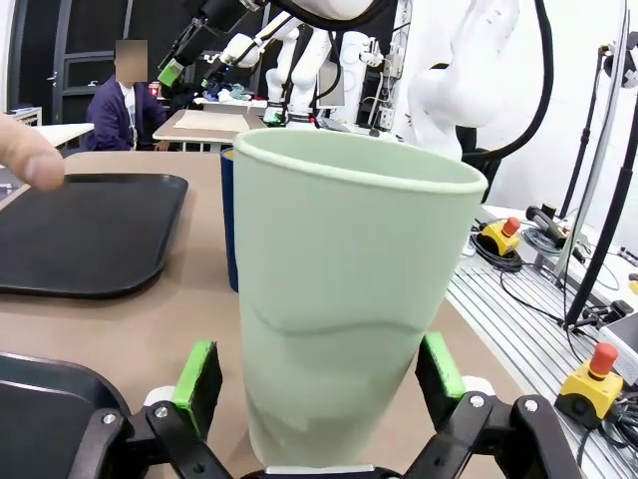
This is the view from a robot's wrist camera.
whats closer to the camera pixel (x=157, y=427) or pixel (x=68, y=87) Pixel (x=157, y=427).
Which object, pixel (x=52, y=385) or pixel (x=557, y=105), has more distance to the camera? Pixel (x=557, y=105).
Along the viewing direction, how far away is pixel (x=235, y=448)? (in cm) Around 17.1 cm.
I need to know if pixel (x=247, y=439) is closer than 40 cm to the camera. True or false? True.
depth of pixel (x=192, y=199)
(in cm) Around 49.6 cm.
